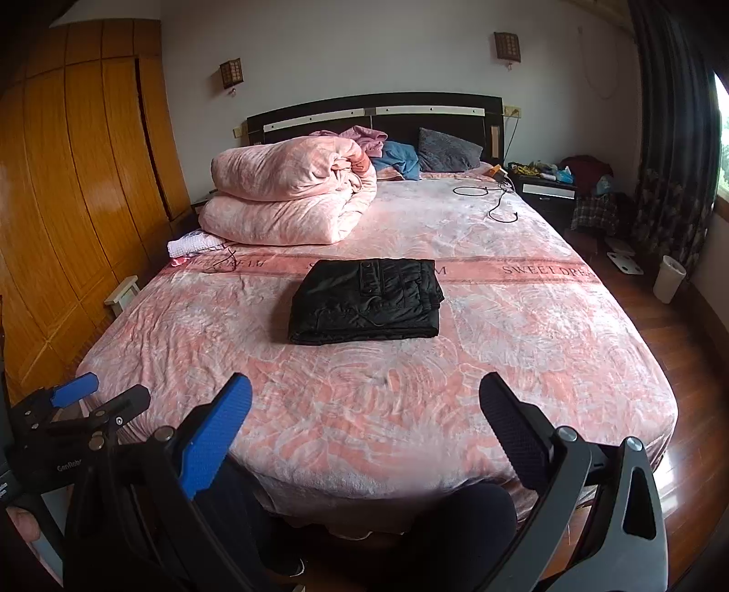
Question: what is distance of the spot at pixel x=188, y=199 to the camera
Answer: Approx. 2.266 metres

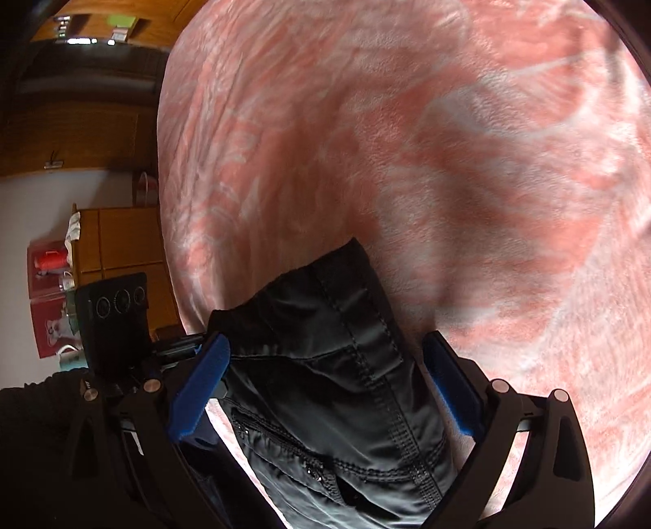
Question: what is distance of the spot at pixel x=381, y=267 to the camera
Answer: Approx. 0.136 metres

